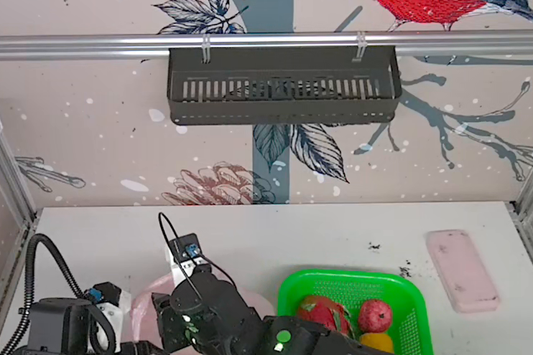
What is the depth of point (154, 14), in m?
0.946
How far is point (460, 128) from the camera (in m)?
1.141
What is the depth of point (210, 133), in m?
1.154
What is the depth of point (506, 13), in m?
0.952
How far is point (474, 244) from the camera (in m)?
1.177
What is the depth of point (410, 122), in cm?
112.7
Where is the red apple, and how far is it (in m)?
(375, 314), 0.972 m
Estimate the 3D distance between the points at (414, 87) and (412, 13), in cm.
15.4
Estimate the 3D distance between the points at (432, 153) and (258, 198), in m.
0.418
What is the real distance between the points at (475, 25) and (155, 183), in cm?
74.9
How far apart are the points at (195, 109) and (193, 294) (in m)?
0.496
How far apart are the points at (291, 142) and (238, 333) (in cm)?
70.8
